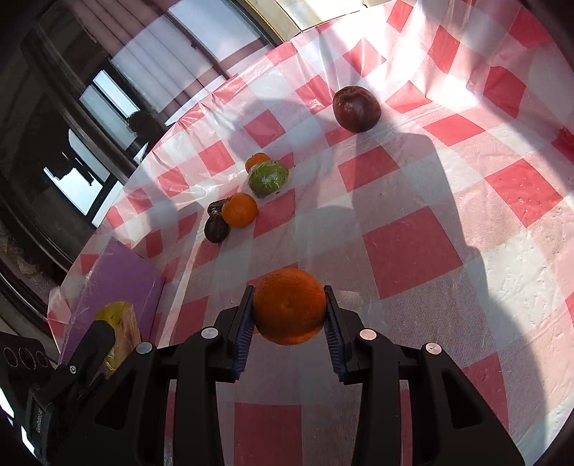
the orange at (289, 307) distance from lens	3.7 inches
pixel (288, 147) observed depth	13.9 inches
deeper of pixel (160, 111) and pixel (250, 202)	Pixel (160, 111)
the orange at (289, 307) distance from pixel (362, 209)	4.5 inches
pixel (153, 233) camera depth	17.6 inches
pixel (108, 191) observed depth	71.1 inches
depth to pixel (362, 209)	6.9 inches
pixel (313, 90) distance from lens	12.1 inches
